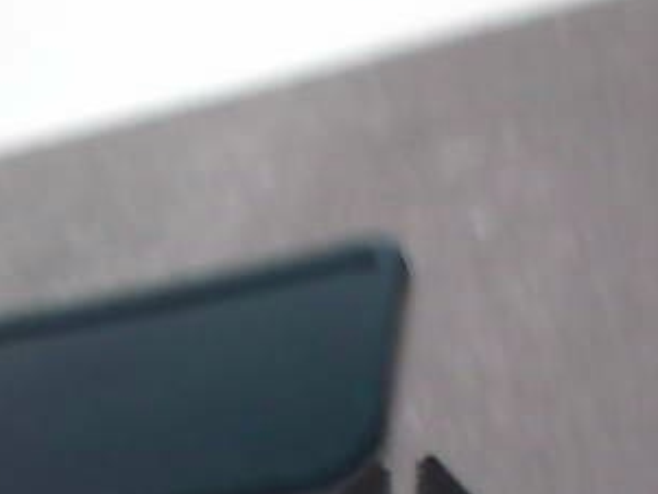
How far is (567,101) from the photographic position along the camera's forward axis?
0.566 meters

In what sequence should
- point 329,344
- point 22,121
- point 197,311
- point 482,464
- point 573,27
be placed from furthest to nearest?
point 22,121, point 573,27, point 197,311, point 329,344, point 482,464

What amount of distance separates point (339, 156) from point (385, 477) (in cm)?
49.3

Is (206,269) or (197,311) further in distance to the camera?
(206,269)

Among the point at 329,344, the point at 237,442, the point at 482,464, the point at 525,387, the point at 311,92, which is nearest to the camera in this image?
the point at 482,464

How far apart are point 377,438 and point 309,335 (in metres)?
0.084

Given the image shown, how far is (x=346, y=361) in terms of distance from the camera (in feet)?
1.366

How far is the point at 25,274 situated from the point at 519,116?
30.9cm

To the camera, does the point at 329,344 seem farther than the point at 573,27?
No

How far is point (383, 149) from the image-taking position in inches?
23.30

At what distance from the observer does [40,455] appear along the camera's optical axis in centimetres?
43.4

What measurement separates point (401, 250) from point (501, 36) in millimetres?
269

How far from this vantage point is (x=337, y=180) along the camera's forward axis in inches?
22.72

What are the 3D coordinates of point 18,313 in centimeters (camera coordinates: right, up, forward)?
(-17.3, -3.7, 56.5)

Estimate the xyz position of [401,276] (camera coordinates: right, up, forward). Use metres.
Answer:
(0.034, -0.014, 0.459)

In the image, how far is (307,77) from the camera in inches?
29.06

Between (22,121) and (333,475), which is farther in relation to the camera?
(22,121)

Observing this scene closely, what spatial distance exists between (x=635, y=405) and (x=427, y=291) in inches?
5.00

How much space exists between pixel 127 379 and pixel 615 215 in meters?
0.238

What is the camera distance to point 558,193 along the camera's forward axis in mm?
483

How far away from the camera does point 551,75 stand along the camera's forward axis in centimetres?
60.3

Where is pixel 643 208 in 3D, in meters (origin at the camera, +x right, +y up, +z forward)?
(0.145, 0.018, 0.446)

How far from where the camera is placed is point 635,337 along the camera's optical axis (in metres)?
0.373
